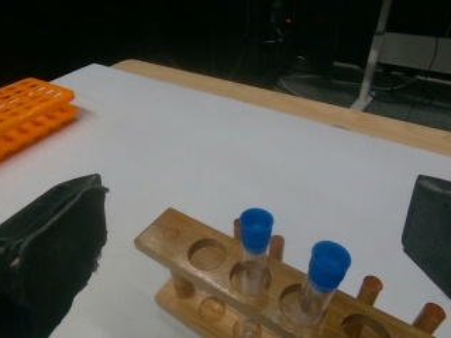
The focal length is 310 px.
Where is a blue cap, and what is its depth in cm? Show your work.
Pixel: (257, 220)
Edges: (256, 209), (256, 252)
Apparent size = 252 - 209 = 43 px
Actual size ≈ 2.1 cm
Distance from the camera = focal length * actual size / apparent size = 310 * 2.1 / 43 = 15.1 cm
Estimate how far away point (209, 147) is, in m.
0.413
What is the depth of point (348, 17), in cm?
187.7
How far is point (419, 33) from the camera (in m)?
1.595
